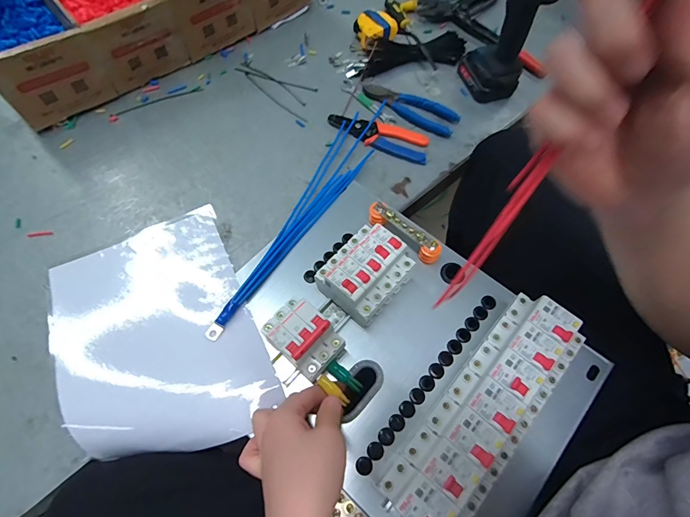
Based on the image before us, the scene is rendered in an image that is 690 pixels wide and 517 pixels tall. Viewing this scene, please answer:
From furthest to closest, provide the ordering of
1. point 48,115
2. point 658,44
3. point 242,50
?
point 242,50, point 48,115, point 658,44

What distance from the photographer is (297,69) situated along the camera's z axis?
65.1 cm

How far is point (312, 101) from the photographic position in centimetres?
62.3

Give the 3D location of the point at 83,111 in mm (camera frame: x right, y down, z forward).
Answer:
(-415, -234, 596)

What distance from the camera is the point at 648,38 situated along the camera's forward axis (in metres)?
0.176

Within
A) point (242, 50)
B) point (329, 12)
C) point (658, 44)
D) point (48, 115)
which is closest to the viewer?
point (658, 44)

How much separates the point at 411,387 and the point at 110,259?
1.301 ft

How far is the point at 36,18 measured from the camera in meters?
0.626

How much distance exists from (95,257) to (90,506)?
0.279 meters

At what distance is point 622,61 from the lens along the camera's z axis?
184 mm

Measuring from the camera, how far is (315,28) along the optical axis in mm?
704

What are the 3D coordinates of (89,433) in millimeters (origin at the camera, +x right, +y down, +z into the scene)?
(-269, 184, 395)

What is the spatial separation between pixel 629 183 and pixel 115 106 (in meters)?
0.687

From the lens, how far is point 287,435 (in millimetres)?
321

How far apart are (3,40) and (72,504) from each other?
69.9 centimetres

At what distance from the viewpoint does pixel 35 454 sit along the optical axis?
15.68 inches

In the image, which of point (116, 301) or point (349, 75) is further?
point (349, 75)

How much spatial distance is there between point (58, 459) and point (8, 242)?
0.293m

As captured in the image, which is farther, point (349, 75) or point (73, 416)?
point (349, 75)

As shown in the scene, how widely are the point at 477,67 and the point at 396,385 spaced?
52.6cm

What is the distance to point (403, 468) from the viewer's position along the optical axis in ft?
1.128

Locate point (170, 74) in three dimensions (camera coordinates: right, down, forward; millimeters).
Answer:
(-296, -313, 636)

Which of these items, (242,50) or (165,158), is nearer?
(165,158)
